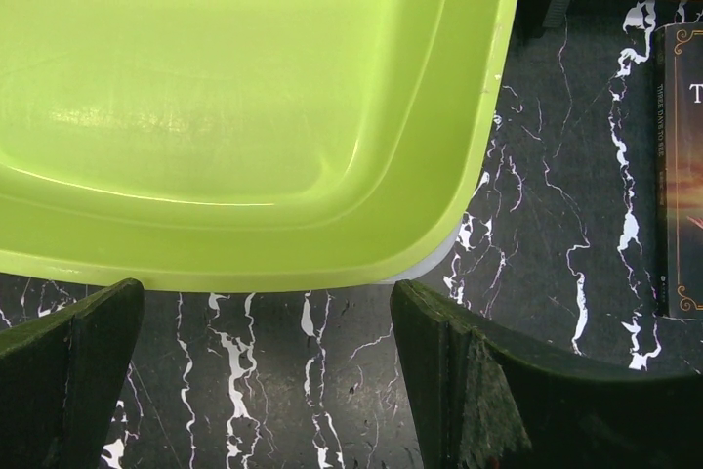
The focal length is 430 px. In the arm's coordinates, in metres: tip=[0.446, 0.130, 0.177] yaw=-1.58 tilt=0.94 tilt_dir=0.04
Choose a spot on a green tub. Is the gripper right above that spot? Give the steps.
Green tub: pixel (197, 117)
Spot straight below the gripper: (271, 285)
Gap right in the picture ≈ -0.045 m
Gap up in the picture ≈ 0.089 m
Picture right, in the arm's axes = (cos(yaw), sin(yaw)) = (cos(-1.58), sin(-1.58)) = (-0.009, -1.000)
Picture up, in the arm's axes = (-sin(yaw), cos(yaw)) = (1.000, -0.009)
Move = gap right * picture right + gap up * picture up = -0.045 * (-0.009, -1.000) + 0.089 * (1.000, -0.009) = (0.089, 0.044) m
Goal = tip + move = (0.446, 0.130) + (0.089, 0.044) = (0.535, 0.174) m
Length of the move = sqrt(0.089^2 + 0.044^2) = 0.099 m
Lined up (within 0.02 m)? 0.099 >= 0.02, so no
